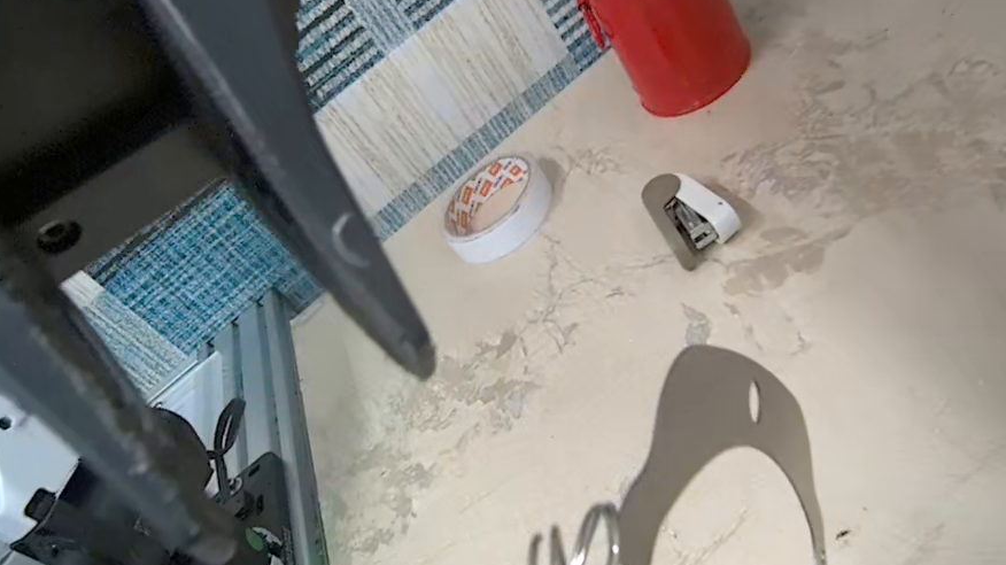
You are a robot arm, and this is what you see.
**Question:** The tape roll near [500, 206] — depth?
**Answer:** 59.6 centimeters

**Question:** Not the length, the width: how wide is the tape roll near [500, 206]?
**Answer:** 8.7 centimeters

